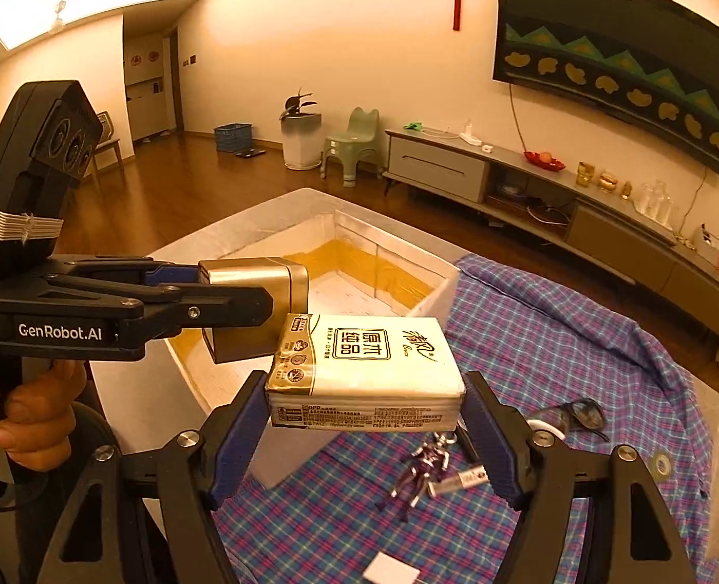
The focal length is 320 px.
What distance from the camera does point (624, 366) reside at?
1.284ft

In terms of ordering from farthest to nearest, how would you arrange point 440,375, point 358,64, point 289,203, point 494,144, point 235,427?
point 358,64 → point 494,144 → point 289,203 → point 440,375 → point 235,427

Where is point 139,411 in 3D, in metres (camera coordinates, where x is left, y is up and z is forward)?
(0.306, -0.165, 0.340)

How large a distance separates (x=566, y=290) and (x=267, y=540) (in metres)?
0.608

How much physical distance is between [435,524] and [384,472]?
0.082 metres

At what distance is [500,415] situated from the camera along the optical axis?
7.8 centimetres

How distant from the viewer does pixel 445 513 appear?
0.861 feet

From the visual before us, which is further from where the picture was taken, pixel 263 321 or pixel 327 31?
pixel 327 31

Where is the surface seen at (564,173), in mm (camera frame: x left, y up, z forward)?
(-1119, 650, 1389)

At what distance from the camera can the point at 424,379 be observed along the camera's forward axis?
0.331 ft

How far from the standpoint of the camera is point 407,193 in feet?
6.869

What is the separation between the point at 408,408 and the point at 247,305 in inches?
3.29

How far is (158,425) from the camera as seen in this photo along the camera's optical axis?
33.0 centimetres

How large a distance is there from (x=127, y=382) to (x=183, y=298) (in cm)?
38.9

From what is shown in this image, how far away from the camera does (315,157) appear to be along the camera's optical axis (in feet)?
8.506

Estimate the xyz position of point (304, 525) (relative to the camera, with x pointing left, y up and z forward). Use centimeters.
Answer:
(5.7, -23.8, 25.6)

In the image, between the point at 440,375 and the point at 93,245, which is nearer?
the point at 440,375

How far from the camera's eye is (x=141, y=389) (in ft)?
1.211

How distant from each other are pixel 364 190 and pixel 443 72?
0.993m

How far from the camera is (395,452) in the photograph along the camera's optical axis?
1.061ft

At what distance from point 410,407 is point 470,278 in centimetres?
52.1

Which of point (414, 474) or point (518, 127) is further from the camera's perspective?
point (518, 127)

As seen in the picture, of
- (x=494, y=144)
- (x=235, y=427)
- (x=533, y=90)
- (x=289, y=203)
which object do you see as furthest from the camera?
(x=494, y=144)
